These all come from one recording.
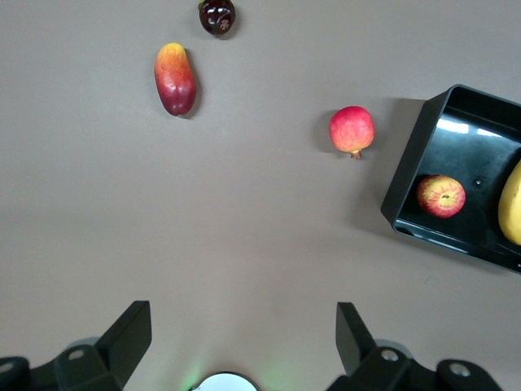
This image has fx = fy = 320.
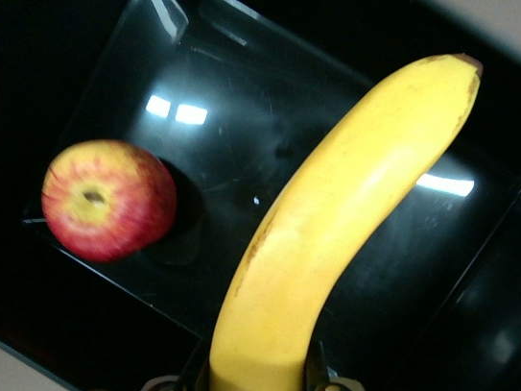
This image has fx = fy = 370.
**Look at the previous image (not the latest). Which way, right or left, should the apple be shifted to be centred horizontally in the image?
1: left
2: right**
1

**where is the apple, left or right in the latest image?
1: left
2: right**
1

